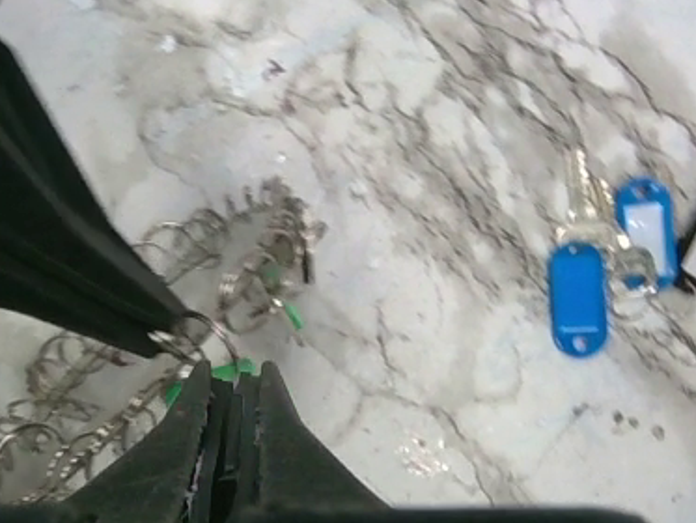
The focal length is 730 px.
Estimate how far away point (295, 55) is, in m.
0.310
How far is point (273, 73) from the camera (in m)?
0.310
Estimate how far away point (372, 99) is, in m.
0.311
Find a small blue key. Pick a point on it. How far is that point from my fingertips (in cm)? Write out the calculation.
Where the fingertips would meet: at (247, 378), depth ≈ 14.9 cm
Small blue key: at (575, 266), depth ≈ 30.5 cm
Forward = object depth - fingertip depth = 30.5 - 14.9 = 15.6 cm
Right of the fingertips ≈ 13.1 cm
Down from the fingertips ≈ -2.6 cm
Straight-line distance = sqrt(forward^2 + right^2 + down^2) = sqrt(15.6^2 + 13.1^2 + (-2.6)^2) = 20.5 cm
